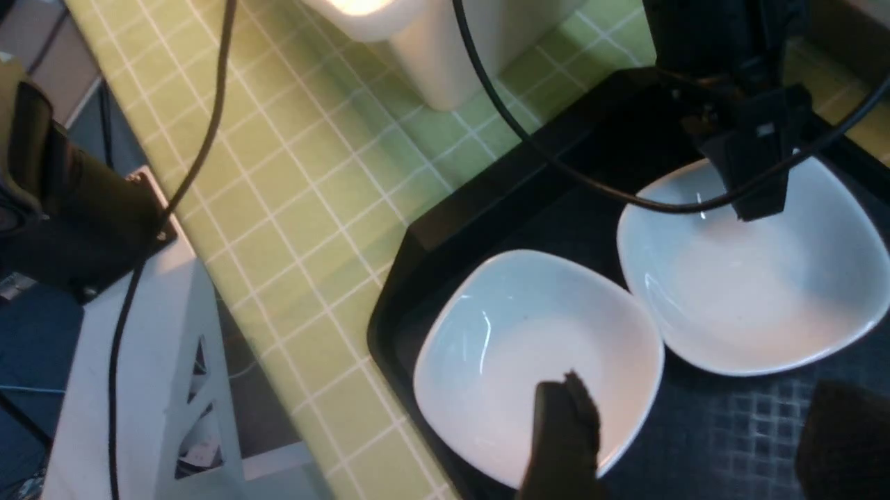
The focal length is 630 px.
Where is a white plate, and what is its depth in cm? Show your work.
Pixel: (539, 320)
Edges: (478, 469), (599, 275)
Span in the image = √((599 − 478)² + (469 − 275)²) = 229 px
Actual span ≈ 12.8 cm
Depth = focal length × actual span ÷ span in the image = 630 × 12.8 ÷ 229 = 35.2 cm
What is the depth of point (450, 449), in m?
0.373
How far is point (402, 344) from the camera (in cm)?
41.2
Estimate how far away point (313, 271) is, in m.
0.453
